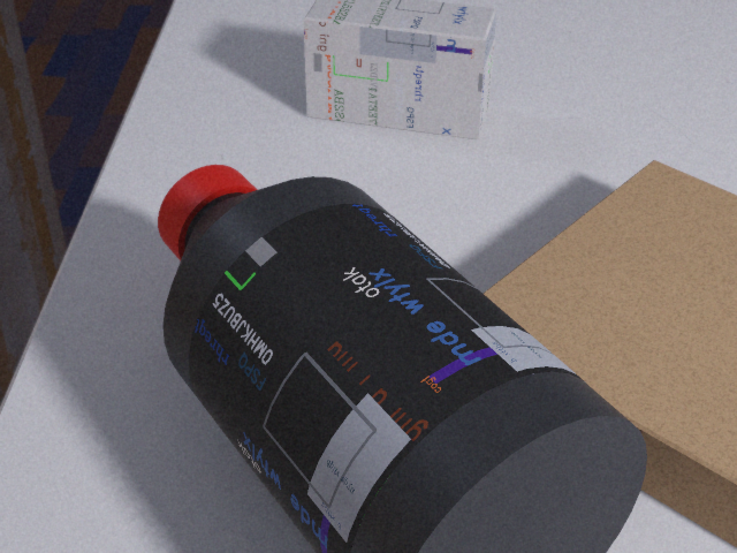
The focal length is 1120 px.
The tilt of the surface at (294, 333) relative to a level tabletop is 37 degrees.
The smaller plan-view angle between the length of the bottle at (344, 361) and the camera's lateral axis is 56 degrees.
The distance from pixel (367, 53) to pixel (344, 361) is 0.199 metres.
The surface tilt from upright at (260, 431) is 14 degrees.
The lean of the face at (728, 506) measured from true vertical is 0 degrees.
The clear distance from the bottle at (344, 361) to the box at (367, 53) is 0.099 metres.
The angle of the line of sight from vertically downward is 51 degrees.
